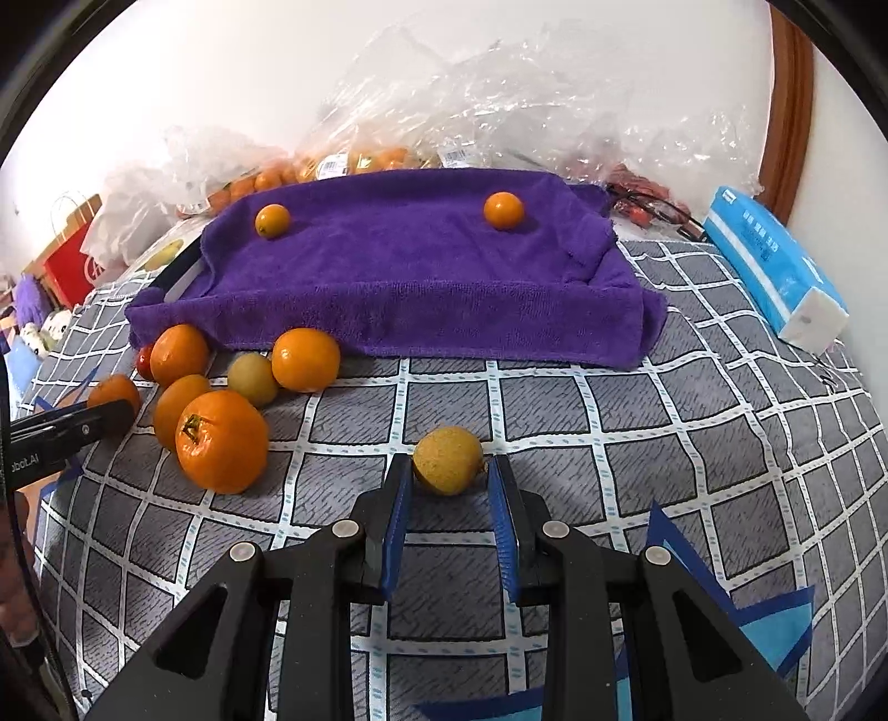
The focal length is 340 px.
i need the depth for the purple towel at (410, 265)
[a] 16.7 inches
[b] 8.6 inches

b

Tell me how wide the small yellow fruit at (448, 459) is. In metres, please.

0.024 metres

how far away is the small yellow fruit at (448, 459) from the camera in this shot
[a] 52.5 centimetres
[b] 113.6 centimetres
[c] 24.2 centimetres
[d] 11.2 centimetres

d

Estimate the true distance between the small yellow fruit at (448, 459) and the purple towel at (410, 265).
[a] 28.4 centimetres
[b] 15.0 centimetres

b

